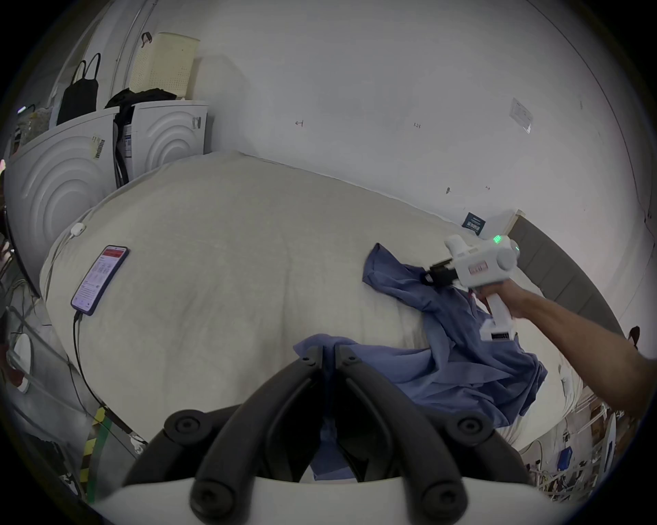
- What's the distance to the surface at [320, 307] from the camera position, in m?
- ~0.304 m.
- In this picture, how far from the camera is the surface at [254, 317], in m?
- ~0.257 m.
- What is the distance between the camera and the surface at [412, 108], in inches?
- ~31.0 in.
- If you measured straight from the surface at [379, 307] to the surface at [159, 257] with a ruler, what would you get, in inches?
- ~16.6 in.
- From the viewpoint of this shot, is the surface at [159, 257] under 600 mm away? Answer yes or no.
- Yes.
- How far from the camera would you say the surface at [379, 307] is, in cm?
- ~33.7 cm.
